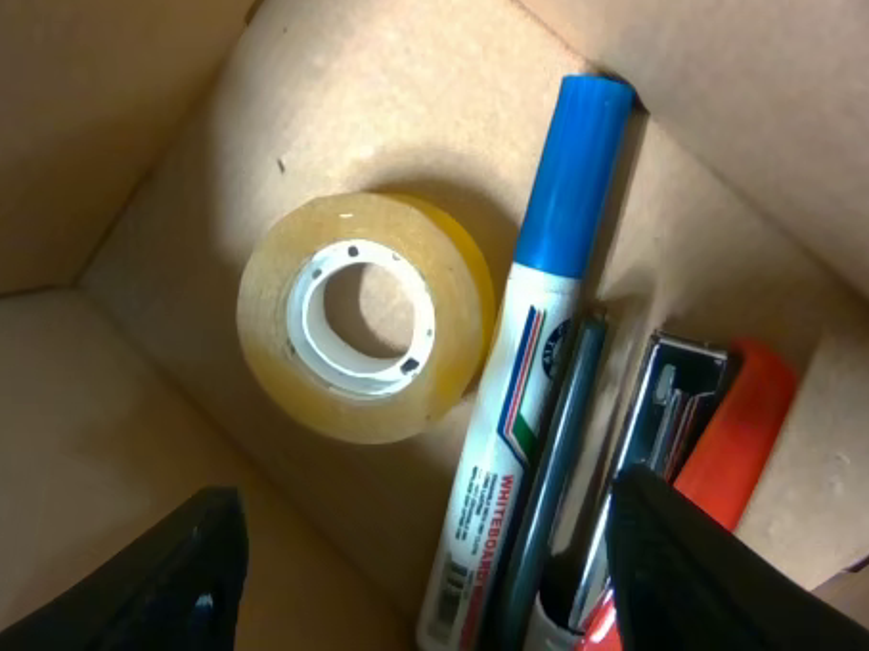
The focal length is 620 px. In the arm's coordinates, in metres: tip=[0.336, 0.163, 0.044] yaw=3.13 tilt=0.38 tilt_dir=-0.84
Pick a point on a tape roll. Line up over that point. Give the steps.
Tape roll: at (368, 399)
Going straight down, the gripper lands at: (467, 436)
Error right in the image ≈ -0.023 m
Error up in the image ≈ 0.007 m
Image right, in the arm's axes = (cos(yaw), sin(yaw)) = (cos(3.13), sin(3.13)) = (-1.000, 0.012)
Image up, in the arm's axes = (-sin(yaw), cos(yaw)) = (-0.012, -1.000)
Move = error right × image right + error up × image up = -0.023 × (-1.000, 0.012) + 0.007 × (-0.012, -1.000) = (0.023, -0.007) m
Target = tip + move = (0.336, 0.163) + (0.023, -0.007) = (0.359, 0.156) m
Length of the move = √(0.023² + (-0.007)²) = 0.024 m
Already lined up (within 0.02 m)? 0.024 ≥ 0.02, so no
